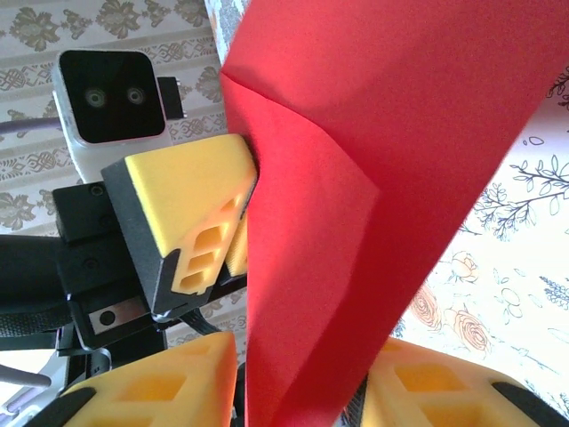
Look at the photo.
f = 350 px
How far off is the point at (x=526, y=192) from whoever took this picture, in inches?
5.1 in or so.
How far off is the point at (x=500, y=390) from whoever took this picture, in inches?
2.4 in or so.
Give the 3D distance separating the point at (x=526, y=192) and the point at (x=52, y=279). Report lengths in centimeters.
Best guess: 22.9 cm.
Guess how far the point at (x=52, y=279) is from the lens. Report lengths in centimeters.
Its depth is about 18.6 cm.
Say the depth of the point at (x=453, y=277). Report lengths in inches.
Depth: 7.3 in.
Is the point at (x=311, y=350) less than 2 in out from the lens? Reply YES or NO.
NO
